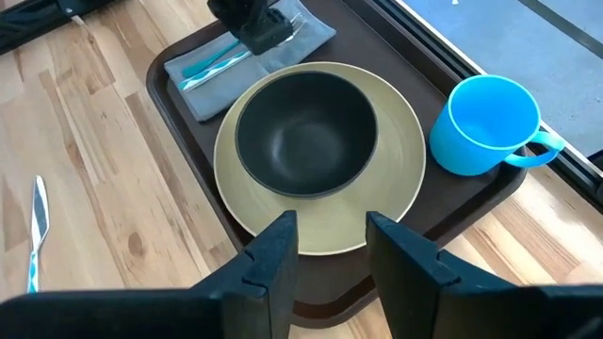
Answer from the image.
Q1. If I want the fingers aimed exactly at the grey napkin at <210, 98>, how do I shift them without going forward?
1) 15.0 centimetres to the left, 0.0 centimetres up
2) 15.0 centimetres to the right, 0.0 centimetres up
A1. 1

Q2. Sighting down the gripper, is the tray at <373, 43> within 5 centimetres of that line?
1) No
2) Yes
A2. 1

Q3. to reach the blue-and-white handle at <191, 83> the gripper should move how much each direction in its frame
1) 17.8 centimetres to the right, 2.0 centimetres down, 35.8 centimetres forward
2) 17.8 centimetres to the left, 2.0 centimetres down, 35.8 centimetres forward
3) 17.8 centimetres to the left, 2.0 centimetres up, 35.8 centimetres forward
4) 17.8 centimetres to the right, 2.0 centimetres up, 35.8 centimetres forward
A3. 3

